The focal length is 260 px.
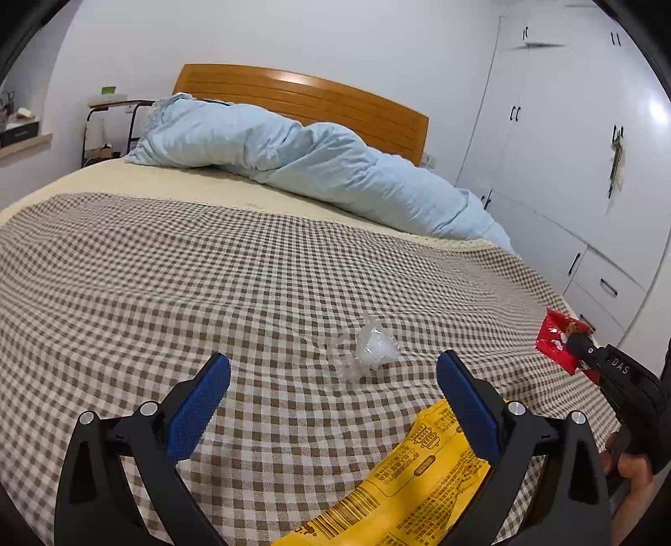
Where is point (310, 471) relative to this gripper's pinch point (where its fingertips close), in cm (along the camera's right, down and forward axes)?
(-1.3, 8.4, 0.1)

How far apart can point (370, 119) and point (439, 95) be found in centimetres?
65.5

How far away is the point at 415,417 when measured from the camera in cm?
18.3

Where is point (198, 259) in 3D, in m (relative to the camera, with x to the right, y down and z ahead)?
(-0.171, -0.029, 0.300)

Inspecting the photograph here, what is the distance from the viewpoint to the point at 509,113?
122.9 centimetres

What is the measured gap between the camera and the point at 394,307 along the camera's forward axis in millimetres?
328

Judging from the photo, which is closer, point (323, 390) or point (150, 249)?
point (323, 390)

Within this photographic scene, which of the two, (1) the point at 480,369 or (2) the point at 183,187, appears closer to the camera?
(1) the point at 480,369

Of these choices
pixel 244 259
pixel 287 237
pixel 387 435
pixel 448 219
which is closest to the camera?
pixel 387 435

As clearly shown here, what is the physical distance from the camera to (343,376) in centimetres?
21.0

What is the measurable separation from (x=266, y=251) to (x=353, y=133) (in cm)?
46.6

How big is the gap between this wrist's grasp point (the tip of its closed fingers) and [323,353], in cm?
10.2

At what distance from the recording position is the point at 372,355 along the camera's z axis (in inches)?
8.35

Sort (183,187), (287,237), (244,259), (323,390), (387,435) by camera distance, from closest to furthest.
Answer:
(387,435), (323,390), (244,259), (287,237), (183,187)

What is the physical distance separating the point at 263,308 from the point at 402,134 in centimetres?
175.8

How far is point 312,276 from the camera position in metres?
0.340

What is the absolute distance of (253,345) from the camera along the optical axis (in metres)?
0.211

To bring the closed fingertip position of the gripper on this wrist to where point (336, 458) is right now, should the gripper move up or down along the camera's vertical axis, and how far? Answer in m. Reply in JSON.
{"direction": "down", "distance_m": 0.082}

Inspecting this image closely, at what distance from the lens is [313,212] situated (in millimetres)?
598

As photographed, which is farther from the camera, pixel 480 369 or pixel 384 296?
pixel 384 296

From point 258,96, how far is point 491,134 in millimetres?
1683

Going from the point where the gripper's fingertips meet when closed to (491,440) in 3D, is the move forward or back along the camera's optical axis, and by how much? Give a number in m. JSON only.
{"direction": "back", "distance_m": 0.074}

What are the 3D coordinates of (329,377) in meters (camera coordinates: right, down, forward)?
(-0.001, 0.079, 0.206)

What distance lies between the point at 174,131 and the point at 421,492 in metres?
1.079

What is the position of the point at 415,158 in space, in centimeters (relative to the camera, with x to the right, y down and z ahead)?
(60.4, -88.9, 164.4)

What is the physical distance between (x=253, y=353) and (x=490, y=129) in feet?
7.143

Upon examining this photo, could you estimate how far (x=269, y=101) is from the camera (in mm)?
1292
